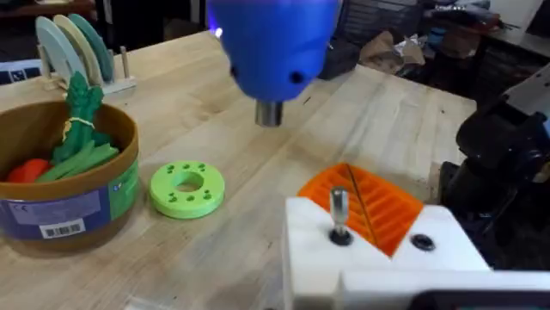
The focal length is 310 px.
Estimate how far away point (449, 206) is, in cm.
42.8
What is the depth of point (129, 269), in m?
0.297
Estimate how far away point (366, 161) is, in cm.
51.3
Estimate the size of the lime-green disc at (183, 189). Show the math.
True size ≈ 8.4 cm
Edges: (149, 189), (223, 189)
Size in pixels = 223 - 149 = 74 px
